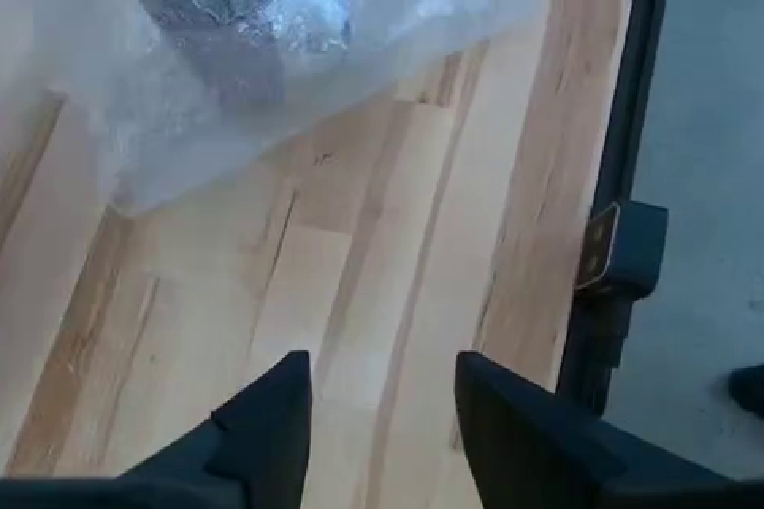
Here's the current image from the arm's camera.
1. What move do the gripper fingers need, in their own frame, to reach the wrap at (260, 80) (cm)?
left by 7.0, then up by 7.2, then forward by 30.2
